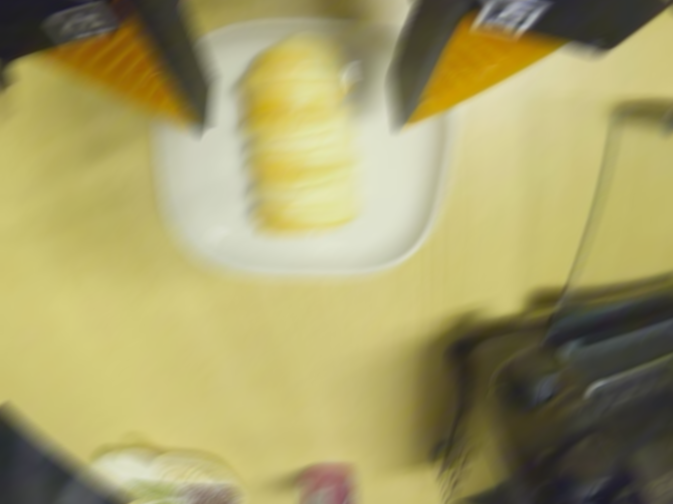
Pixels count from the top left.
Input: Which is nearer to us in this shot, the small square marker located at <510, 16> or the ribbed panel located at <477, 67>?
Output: small square marker
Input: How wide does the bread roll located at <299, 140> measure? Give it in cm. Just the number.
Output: 4.9
